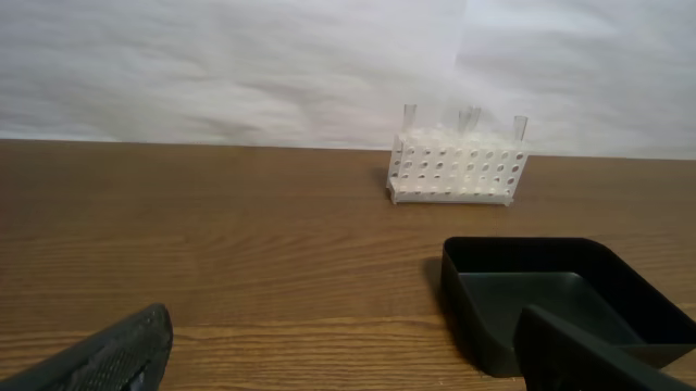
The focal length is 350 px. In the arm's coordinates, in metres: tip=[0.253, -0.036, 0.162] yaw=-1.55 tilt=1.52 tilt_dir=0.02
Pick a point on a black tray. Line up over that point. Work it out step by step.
Black tray: pixel (563, 275)
Where the gripper would land: below the picture
Offset right in the picture ≈ 0.254 m
Offset up in the picture ≈ 0.234 m
Picture right, in the arm's axes = (cos(yaw), sin(yaw)) = (cos(-1.55), sin(-1.55)) = (0.021, -1.000)
Picture up, in the arm's axes = (-sin(yaw), cos(yaw)) = (1.000, 0.021)
Move = offset right · picture right + offset up · picture up = 0.254 · (0.021, -1.000) + 0.234 · (1.000, 0.021) = (0.239, -0.249) m
Target = tip + move = (0.253, -0.036) + (0.239, -0.249) = (0.492, -0.285) m
Length of the move = √(0.239² + (-0.249)²) = 0.345 m
Lined up already (within 0.02 m)? 0.345 ≥ 0.02, so no
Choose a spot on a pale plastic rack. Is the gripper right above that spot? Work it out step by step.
Pale plastic rack: pixel (458, 164)
Where the gripper would land: below the picture
Offset right in the picture ≈ 0.156 m
Offset up in the picture ≈ 0.372 m
Picture right, in the arm's axes = (cos(yaw), sin(yaw)) = (cos(-1.55), sin(-1.55)) = (0.021, -1.000)
Picture up, in the arm's axes = (-sin(yaw), cos(yaw)) = (1.000, 0.021)
Move = offset right · picture right + offset up · picture up = 0.156 · (0.021, -1.000) + 0.372 · (1.000, 0.021) = (0.375, -0.148) m
Target = tip + move = (0.253, -0.036) + (0.375, -0.148) = (0.628, -0.184) m
Length of the move = √(0.375² + (-0.148)²) = 0.403 m
Lined up (within 0.02 m)? 0.403 ≥ 0.02, so no
